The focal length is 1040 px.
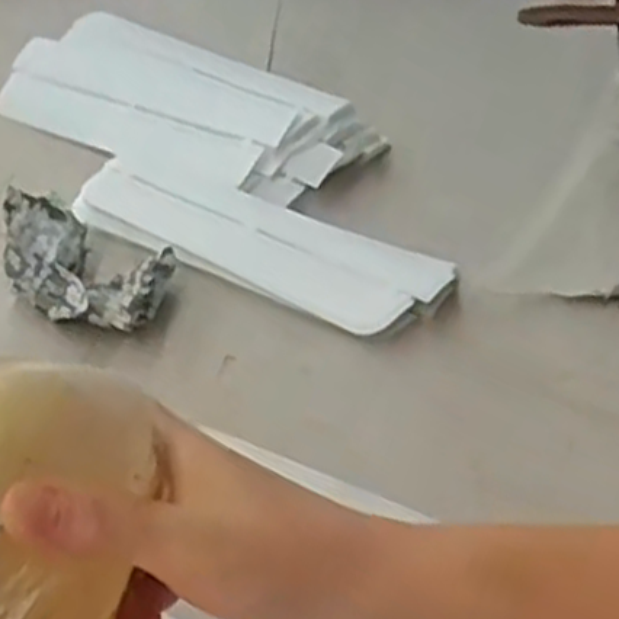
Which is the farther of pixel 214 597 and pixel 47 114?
pixel 47 114

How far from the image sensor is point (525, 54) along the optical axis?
97.3 centimetres

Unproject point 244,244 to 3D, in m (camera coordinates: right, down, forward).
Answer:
(-0.037, -0.037, 0.603)

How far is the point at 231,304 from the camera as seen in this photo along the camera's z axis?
0.577m

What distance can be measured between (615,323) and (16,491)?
38.8 centimetres

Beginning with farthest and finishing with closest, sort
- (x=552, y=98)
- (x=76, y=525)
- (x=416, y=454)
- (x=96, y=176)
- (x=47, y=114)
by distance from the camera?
(x=552, y=98) > (x=47, y=114) > (x=96, y=176) > (x=416, y=454) > (x=76, y=525)

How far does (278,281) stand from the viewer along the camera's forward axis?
582 mm

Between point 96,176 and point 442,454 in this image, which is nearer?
point 442,454

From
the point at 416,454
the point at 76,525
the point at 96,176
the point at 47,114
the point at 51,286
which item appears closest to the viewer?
the point at 76,525

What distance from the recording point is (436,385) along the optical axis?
0.532m

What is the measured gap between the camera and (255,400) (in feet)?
1.679

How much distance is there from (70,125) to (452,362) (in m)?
0.336

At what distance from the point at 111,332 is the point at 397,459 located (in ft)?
0.543

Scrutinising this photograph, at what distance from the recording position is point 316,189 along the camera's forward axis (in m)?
0.669

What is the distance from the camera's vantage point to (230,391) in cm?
51.8

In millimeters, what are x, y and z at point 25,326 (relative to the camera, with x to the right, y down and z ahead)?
(-148, 9, 539)

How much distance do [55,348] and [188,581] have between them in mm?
270

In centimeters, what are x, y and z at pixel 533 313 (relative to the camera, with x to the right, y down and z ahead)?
(12.4, 0.2, 58.2)

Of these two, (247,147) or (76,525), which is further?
(247,147)

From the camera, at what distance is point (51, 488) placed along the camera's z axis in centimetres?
27.8

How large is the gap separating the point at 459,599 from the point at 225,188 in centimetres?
39.4

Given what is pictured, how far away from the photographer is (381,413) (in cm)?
50.7

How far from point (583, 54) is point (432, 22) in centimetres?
13.9
